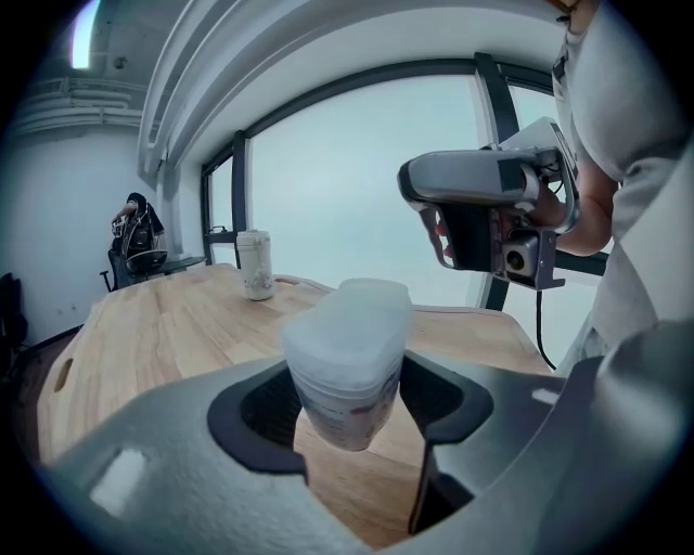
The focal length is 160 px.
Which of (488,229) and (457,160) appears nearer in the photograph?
(457,160)

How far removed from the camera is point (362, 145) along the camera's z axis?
686 mm

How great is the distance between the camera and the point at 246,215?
3.823ft

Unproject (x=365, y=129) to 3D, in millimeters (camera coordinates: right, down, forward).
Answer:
(78, -714, 656)

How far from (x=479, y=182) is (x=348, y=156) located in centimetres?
85.6

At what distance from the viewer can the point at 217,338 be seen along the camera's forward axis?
0.243 meters

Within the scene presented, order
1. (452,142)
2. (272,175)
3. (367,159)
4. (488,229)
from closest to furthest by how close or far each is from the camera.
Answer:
1. (488,229)
2. (452,142)
3. (367,159)
4. (272,175)

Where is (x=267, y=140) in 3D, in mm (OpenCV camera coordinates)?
(-610, -977, 929)

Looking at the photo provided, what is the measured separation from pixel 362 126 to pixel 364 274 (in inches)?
30.37

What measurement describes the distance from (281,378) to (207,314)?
406 mm

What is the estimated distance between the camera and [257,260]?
14.61 inches

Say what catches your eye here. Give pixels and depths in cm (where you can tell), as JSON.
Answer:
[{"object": "lid", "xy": [354, 314]}, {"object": "white bottle", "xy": [255, 263], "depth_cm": 37.1}, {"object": "cotton swab container", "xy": [344, 379]}]

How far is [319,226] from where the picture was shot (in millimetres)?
898

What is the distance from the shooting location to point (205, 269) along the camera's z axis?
0.738 metres

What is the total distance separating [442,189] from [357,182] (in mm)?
779

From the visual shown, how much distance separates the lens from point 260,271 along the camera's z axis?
0.381 metres

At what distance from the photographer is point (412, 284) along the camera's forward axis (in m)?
0.747

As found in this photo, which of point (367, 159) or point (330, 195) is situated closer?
point (367, 159)
